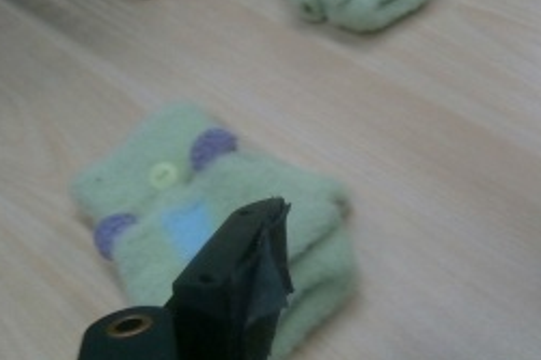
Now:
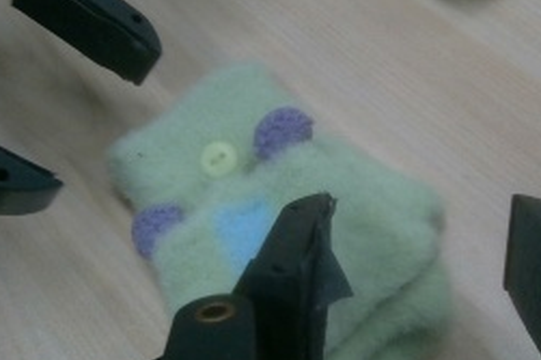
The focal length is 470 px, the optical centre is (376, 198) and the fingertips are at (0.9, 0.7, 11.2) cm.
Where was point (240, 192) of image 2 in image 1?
[181, 197]
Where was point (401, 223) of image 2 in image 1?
[308, 202]
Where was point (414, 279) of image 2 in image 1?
[320, 240]
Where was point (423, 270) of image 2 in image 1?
[327, 234]
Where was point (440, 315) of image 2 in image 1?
[345, 269]
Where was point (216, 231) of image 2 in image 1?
[163, 227]
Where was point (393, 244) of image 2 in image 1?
[300, 216]
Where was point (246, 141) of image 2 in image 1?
[185, 158]
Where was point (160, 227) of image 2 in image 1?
[117, 229]
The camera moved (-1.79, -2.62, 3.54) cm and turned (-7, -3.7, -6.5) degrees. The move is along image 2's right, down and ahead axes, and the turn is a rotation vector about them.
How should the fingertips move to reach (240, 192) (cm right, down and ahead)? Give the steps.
Match in image 1: (181, 197)
Lens distortion: small
Without the rotation = (181, 197) rotated by (7, 3.7, 6.5) degrees = (218, 120)
Parallax in y = 120 − 192 = -72 px
Pixels from centre = 120 − 198 = -78 px
Depth = (focal length × move down − pixels from centre × move ahead) / parallax = (470 × (-2.62) − (-78) × 3.54) / (-72) = (-1231.4 − (-276.12)) / (-72) = -955.28 / (-72) = 13.3 cm
Right of the camera = (x − centre x) × depth / focal length = (240 − 376) × 13.3 / 470 = -3.8 cm
Down from the camera = (y − centre y) × depth / focal length = (192 − 198) × 13.3 / 470 = -0.2 cm
From the fingertips = (right, down, depth) − fingertips = (-3.8, -0.2, 13.3) − (0.9, 0.7, 11.2) = (-4.7, -0.9, 2.1) cm
Would the fingertips close on that exact spot? no
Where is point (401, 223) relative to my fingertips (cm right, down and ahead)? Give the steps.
Match in image 1: (308, 202)
Lens distortion: small
Without the rotation = (308, 202) rotated by (7, 3.7, 6.5) degrees = (342, 139)
Parallax in y = 139 − 223 = -84 px
Pixels from centre = 139 − 198 = -59 px
Depth = (focal length × move down − pixels from centre × move ahead) / parallax = (470 × (-2.62) − (-59) × 3.54) / (-84) = (-1231.4 − (-208.86)) / (-84) = -1022.54 / (-84) = 12.2 cm
Right of the camera = (x − centre x) × depth / focal length = (401 − 376) × 12.2 / 470 = 0.6 cm
Down from the camera = (y − centre y) × depth / focal length = (223 − 198) × 12.2 / 470 = 0.6 cm
From the fingertips = (right, down, depth) − fingertips = (0.6, 0.6, 12.2) − (0.9, 0.7, 11.2) = (-0.3, -0.1, 1.0) cm
Would the fingertips close on that exact spot? maybe
